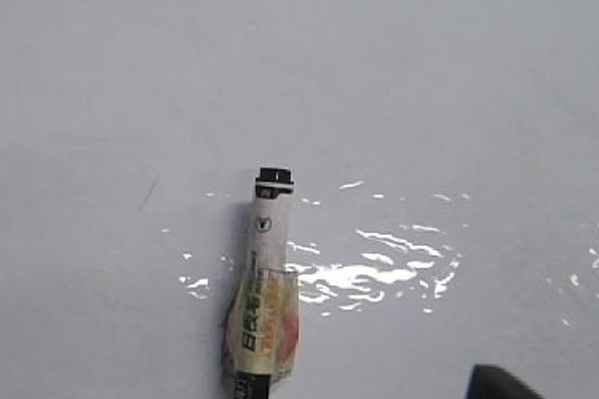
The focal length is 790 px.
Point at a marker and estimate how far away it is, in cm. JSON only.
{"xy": [272, 195], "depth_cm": 30.0}
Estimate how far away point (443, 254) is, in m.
0.34
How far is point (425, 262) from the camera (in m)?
0.34
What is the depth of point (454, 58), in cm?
34.2
